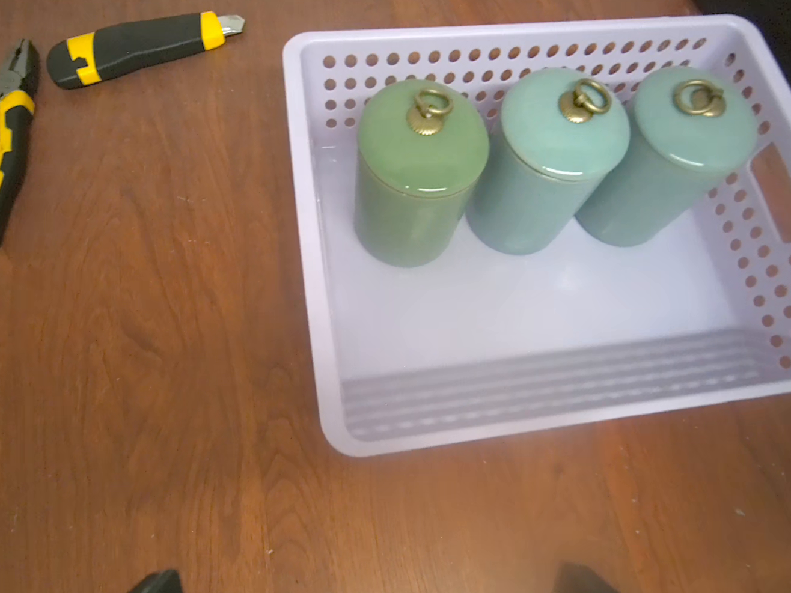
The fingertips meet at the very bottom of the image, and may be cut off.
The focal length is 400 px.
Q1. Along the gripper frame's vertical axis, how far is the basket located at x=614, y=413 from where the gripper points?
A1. Down by 3.0 centimeters.

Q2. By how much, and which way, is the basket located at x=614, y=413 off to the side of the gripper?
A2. Right by 12.3 centimeters.

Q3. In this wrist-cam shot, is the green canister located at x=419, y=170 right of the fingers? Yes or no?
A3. Yes.

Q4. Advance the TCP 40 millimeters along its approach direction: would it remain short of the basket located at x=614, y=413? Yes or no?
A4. Yes.

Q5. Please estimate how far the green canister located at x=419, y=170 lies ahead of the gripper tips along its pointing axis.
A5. About 18.9 centimeters.

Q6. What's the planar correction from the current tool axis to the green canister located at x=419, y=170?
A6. Right by 2.7 centimeters and up by 7.0 centimeters.

